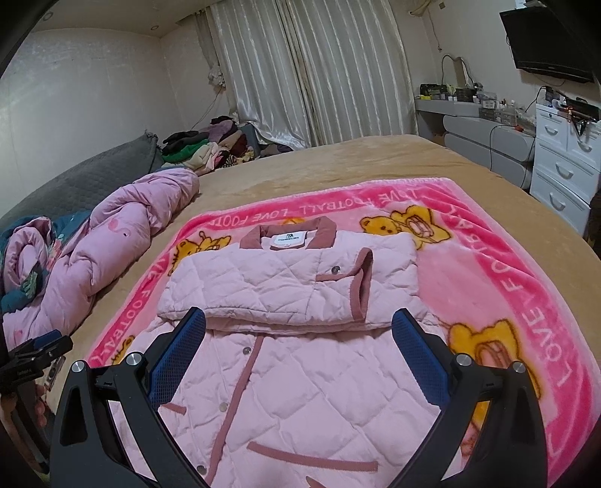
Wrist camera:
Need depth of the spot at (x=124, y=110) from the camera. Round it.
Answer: That's 148 centimetres.
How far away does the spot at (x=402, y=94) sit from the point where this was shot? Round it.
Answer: Close to 210 centimetres.
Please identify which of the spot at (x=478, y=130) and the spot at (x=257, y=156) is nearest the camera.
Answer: The spot at (x=478, y=130) sits closer.
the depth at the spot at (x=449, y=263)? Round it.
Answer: It's 38 centimetres away.
